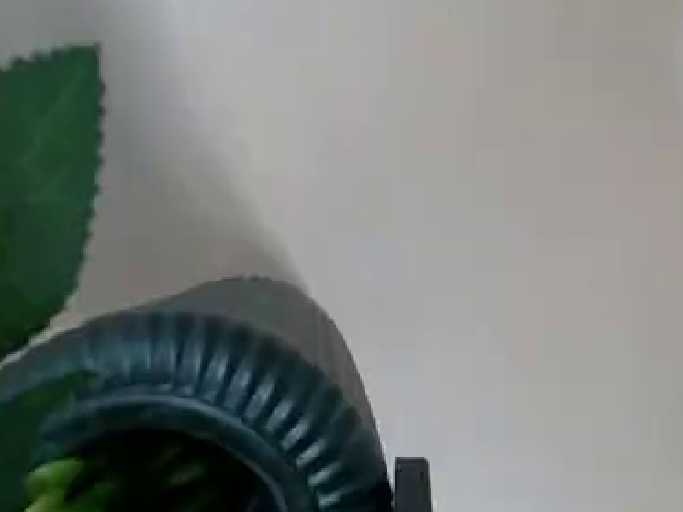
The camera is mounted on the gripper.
Please tell me the depth of the point at <270, 415> as seen from the camera. Give it in cm. Depth: 13.0 centimeters.
So which is further, the point at <241, 432> or the point at <540, 26>? The point at <540, 26>.
The point at <582, 476>: how much farther than the point at <382, 494>? Give it in cm. The gap is 24.3 centimeters.
Where along the depth axis is the point at <478, 224>, counting from the camera? Give it in cm. Roughly 37.2 centimeters.
The point at <682, 329> — depth? Give it in cm. Estimated at 38.7 centimeters.
From the point at <382, 494>, how far is the point at <540, 26>? Give it in cm. Looks like 31.4 centimeters.
